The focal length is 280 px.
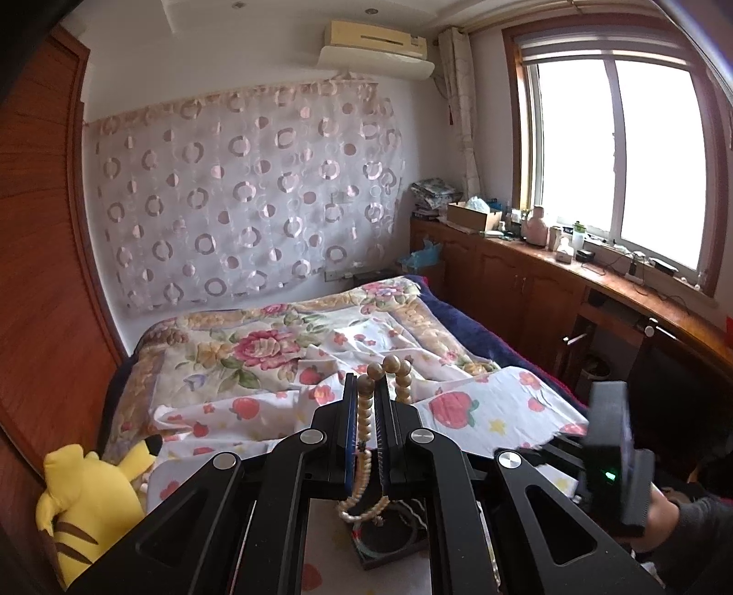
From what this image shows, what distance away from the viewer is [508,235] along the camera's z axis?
1599mm

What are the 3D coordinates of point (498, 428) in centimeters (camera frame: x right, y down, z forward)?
(20.2, 17.7, 36.8)

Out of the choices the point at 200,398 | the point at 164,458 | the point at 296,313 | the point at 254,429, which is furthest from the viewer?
the point at 296,313

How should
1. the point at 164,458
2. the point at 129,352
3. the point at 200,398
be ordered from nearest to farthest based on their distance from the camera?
the point at 164,458 < the point at 200,398 < the point at 129,352

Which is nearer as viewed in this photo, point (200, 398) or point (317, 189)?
point (200, 398)

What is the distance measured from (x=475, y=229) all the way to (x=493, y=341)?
0.94m

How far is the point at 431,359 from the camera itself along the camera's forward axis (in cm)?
87.6

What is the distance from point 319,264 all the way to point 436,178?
122.3 cm

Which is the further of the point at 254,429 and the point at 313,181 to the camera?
the point at 313,181

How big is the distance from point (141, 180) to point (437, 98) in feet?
7.67

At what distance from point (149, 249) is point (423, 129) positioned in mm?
2244

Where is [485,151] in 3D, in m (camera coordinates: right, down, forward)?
(0.908, -1.215, 1.752)

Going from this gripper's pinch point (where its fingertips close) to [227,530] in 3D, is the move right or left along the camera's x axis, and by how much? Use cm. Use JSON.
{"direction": "left", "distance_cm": 3.2}

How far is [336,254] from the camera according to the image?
2084 millimetres

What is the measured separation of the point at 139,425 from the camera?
1.881ft

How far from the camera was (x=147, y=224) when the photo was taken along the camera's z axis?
139.4 cm

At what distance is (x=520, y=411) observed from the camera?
39.1 cm

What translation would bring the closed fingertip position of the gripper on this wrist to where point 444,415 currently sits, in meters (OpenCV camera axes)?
(0.121, 0.126, 0.273)

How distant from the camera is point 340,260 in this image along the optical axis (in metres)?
2.11

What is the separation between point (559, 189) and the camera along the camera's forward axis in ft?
4.70

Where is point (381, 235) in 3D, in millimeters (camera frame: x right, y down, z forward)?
(121, -592, 2126)

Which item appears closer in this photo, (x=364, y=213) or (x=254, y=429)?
(x=254, y=429)

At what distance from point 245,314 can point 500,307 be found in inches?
55.84

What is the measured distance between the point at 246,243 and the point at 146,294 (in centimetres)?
85.3

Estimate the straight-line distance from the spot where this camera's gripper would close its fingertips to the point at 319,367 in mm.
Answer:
782

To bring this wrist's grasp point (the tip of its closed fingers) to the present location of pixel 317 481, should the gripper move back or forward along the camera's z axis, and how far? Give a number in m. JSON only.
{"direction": "back", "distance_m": 0.066}

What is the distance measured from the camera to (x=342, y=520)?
0.853 feet
